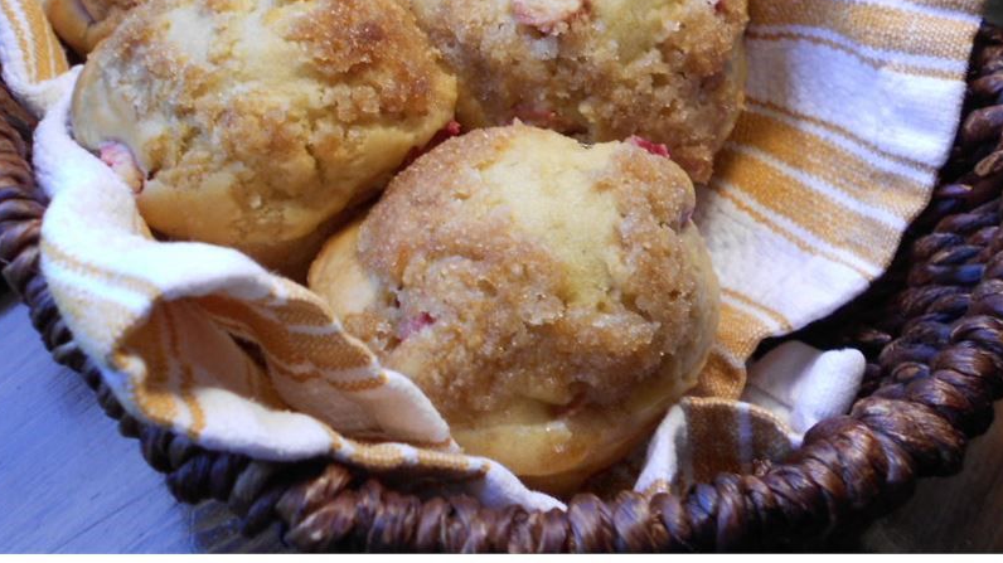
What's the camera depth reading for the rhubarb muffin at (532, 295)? 35.6 centimetres
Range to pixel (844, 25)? 40.5 centimetres
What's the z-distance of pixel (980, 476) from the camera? 42.9 centimetres
